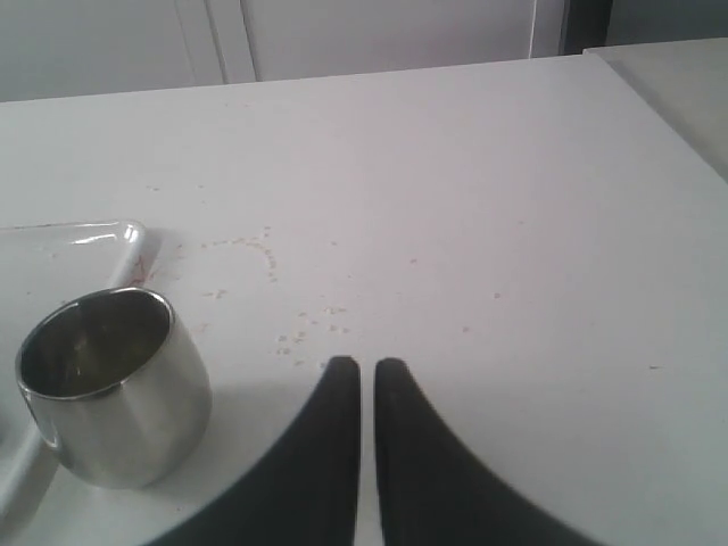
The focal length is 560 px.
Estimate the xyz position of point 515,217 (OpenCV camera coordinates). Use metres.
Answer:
(0.121, -0.023, 0.444)

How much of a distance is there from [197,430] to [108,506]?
0.170ft

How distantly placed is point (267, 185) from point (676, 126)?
403mm

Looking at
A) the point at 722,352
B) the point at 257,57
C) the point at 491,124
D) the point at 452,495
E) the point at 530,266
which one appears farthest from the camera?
the point at 257,57

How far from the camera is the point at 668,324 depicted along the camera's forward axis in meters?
0.35

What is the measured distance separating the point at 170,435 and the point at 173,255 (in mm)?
191

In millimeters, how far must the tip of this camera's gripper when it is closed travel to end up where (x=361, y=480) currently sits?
26

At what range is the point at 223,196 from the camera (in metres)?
0.50

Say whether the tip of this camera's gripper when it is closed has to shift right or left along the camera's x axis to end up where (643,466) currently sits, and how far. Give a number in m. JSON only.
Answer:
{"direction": "right", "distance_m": 0.136}

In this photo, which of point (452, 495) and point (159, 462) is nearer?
point (452, 495)

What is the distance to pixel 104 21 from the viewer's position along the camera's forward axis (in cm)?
80.3

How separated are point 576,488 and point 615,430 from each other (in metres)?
0.04

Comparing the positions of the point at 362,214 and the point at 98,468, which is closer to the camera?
the point at 98,468

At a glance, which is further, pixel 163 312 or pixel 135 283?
pixel 135 283

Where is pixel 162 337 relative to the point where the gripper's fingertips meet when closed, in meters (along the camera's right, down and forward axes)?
(-0.100, 0.013, 0.161)

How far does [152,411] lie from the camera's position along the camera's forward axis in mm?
254

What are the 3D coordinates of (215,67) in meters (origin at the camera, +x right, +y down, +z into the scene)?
(-0.216, -0.264, 0.829)

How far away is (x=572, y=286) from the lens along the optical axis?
37.9cm

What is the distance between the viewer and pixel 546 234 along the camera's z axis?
42.5 centimetres

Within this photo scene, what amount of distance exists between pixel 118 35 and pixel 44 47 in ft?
0.38

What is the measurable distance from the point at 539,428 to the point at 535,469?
0.082ft

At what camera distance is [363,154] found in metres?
0.54

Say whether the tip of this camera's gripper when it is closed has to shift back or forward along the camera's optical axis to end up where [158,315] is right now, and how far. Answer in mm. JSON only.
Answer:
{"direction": "forward", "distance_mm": 159}

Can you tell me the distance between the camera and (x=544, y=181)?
48.3cm

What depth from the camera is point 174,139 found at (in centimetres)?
60.2

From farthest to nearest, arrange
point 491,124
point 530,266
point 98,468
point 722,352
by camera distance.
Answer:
point 491,124 → point 530,266 → point 722,352 → point 98,468

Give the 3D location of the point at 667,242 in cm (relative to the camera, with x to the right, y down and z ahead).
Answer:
(22.1, -0.3, 41.0)
